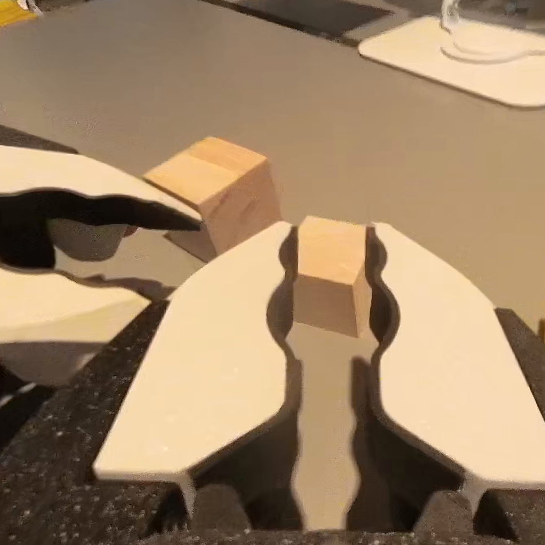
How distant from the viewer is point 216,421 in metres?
0.071

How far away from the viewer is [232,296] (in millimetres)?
95

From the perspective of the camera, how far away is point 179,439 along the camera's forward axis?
69 mm

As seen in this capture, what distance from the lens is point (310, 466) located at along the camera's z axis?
0.585ft

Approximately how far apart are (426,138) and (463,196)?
76mm

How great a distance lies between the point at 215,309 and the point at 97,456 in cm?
3.3

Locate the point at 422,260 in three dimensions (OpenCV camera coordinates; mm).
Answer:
(36, -3, 101)

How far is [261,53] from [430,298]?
494 millimetres

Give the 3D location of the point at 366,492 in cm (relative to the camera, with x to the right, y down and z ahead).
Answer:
(3.6, 8.1, 16.7)

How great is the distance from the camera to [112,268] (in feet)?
0.947

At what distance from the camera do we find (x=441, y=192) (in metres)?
0.278

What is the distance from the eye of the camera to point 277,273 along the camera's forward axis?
10.1 centimetres

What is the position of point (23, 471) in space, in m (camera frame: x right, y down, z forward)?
(-0.033, 0.027, 0.068)

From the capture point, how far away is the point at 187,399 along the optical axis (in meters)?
0.075

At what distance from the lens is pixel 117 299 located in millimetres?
160
